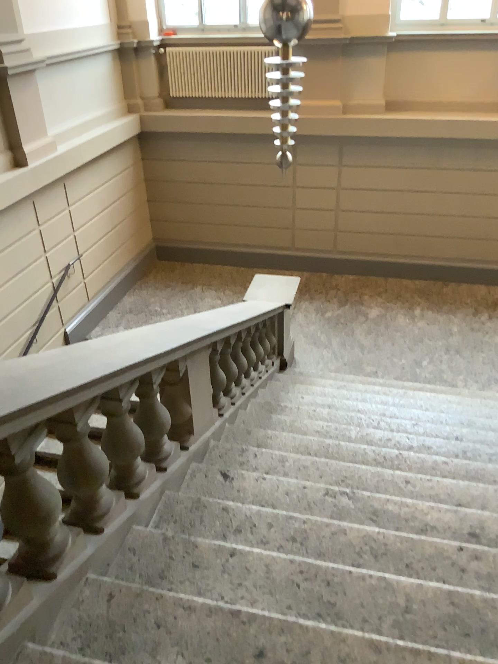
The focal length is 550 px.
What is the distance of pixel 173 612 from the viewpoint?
1798 millimetres

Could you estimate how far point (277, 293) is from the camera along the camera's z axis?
14.6 ft

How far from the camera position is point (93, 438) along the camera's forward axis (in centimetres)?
207

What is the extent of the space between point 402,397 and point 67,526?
3.48 m

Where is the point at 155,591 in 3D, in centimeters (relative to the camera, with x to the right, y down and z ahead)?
(-32, 92, 190)

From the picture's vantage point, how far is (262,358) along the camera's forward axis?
16.0 feet

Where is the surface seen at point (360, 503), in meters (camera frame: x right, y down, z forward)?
(0.55, 0.88, 2.70)

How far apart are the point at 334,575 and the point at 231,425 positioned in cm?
168

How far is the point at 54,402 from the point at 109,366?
363mm

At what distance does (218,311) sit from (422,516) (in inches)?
65.6

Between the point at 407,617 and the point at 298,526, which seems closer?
the point at 407,617

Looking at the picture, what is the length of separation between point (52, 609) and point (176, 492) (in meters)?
0.97

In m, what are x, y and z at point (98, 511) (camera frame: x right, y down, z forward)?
(-0.58, 0.72, 2.13)

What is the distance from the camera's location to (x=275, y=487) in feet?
9.27

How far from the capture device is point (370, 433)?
12.4 ft

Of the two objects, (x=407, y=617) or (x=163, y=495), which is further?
(x=163, y=495)

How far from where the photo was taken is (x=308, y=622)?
1756 millimetres

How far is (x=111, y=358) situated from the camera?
1.96m

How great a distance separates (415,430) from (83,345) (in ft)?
8.71

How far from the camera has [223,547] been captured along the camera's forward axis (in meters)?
2.21
